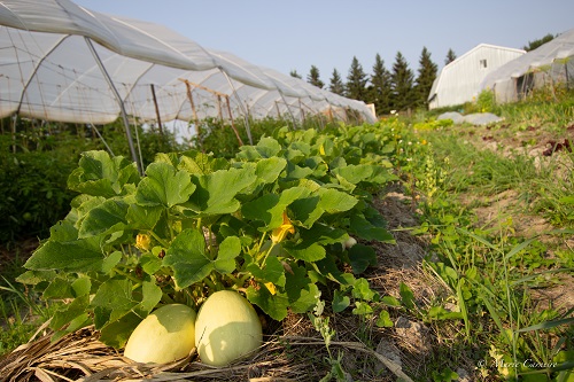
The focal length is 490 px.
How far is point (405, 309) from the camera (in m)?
1.480
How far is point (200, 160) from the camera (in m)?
1.457
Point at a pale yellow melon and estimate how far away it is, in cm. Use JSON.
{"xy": [226, 328], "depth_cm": 123.4}
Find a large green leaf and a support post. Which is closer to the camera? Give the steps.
Large green leaf: pixel (67, 251), depth ≈ 123.8 cm
Support post: pixel (119, 102), depth ≈ 346.2 cm
Compare the depths: 123.8 < 346.2
Closer: large green leaf
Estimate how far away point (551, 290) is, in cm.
175.4
